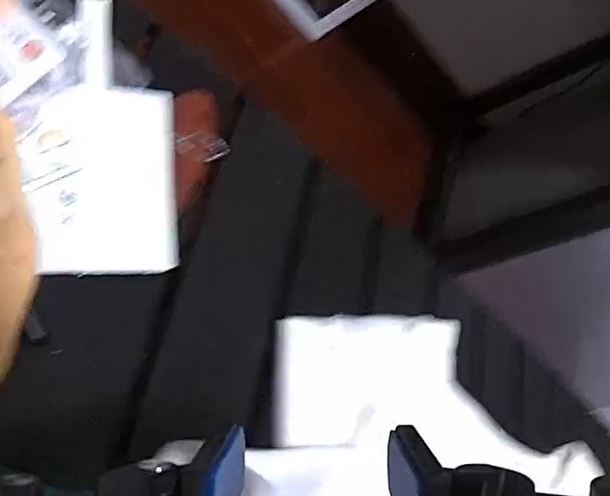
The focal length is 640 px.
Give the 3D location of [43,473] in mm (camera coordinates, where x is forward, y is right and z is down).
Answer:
(196, -90, 75)

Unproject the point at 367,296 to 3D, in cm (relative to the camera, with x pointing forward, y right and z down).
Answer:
(36.0, 3.5, 2.8)

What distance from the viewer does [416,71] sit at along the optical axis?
1498 millimetres

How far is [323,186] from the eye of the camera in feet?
1.185

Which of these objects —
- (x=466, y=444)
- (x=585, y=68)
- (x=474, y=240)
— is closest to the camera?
(x=466, y=444)

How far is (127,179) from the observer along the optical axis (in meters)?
0.243

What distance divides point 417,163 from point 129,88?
49.55 inches

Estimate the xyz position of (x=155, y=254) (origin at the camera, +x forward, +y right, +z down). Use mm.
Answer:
(246, -58, 2)

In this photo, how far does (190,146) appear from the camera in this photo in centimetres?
28.9

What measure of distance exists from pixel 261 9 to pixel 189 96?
1009mm

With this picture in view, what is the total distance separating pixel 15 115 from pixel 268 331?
15.3 cm

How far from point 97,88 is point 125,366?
4.28 inches

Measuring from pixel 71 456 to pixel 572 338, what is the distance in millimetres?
1182

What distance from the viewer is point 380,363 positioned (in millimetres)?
333

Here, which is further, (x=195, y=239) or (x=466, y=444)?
(x=466, y=444)

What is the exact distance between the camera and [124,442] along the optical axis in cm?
22.6

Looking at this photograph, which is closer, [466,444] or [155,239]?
[155,239]

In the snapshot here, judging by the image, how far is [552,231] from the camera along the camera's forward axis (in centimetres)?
106.8

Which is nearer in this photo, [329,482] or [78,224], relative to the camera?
[78,224]

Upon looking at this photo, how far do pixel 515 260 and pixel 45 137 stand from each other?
3.360 feet

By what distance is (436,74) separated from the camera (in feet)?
4.950

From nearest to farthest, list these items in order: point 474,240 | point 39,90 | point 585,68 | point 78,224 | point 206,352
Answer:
point 39,90, point 78,224, point 206,352, point 474,240, point 585,68

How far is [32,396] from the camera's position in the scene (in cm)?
20.2
